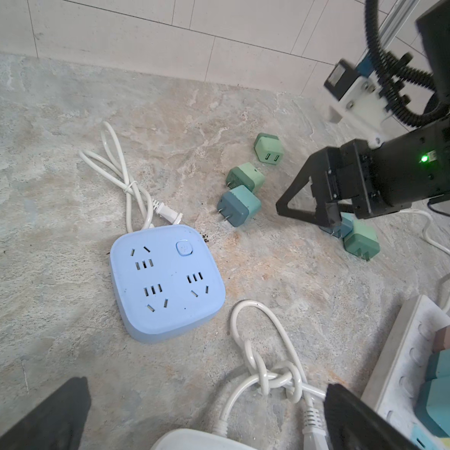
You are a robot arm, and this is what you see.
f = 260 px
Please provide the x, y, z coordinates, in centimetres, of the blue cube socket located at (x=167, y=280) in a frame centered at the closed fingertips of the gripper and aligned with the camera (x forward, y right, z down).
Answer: (14.1, -3.6, -1.9)
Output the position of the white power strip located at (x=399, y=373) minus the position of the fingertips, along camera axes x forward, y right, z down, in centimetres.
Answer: (16.5, 19.6, 7.1)
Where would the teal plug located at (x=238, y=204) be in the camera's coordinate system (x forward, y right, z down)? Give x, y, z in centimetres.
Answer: (33.1, 4.0, -4.7)
